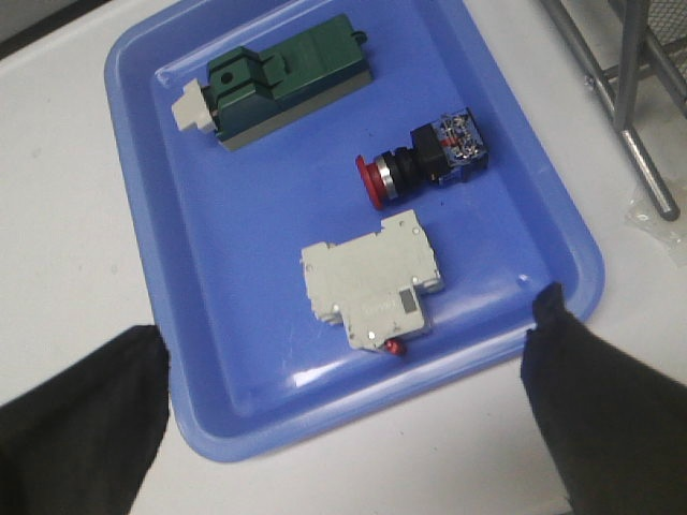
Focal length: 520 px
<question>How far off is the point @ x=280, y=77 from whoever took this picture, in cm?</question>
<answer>about 36.6 centimetres</answer>
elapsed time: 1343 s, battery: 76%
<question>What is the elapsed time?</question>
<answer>The elapsed time is 1343 s.</answer>
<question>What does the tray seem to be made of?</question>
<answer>Blue plastic</answer>
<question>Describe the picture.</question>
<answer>A blue tray on a pale surface holds a green device, a red push button switch and a pale grey electrical module, with dark gripper fingers at the lower edges.</answer>
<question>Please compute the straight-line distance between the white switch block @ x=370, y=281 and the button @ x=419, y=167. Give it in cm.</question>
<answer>about 8.0 centimetres</answer>
